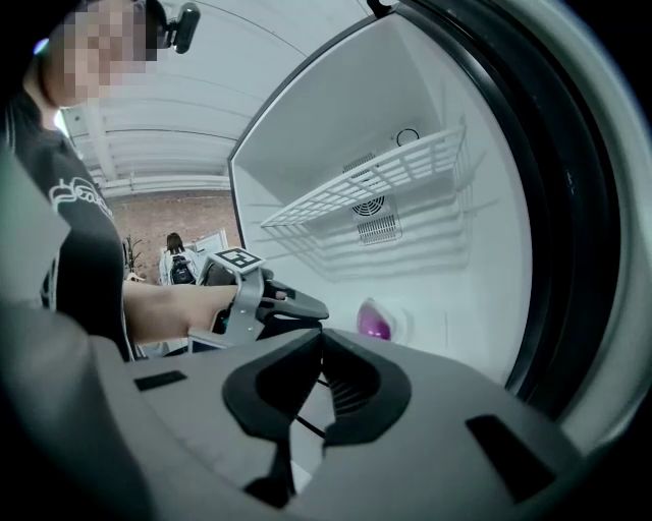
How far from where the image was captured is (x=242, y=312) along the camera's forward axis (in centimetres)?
15.0

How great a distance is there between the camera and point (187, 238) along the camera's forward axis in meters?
2.000

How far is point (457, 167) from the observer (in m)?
0.164

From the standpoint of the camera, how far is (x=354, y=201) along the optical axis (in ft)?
1.037

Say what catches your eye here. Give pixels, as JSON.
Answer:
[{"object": "eggplant", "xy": [375, 323]}]

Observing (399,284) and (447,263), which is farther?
(399,284)

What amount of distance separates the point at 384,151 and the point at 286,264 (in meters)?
0.338

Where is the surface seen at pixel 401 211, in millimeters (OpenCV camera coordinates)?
(160, -86, 294)

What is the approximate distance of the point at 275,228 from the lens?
0.347 m

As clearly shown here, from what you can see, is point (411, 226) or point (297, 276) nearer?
point (411, 226)

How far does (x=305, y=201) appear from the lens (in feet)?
0.762

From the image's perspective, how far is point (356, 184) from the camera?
208mm

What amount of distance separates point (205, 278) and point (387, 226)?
0.350 meters

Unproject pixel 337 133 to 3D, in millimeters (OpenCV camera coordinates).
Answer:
(27, -245, 270)

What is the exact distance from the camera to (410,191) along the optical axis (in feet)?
0.898

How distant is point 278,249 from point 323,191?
0.626ft

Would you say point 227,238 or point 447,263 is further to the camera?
point 227,238

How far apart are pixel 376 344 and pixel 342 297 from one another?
1.172ft
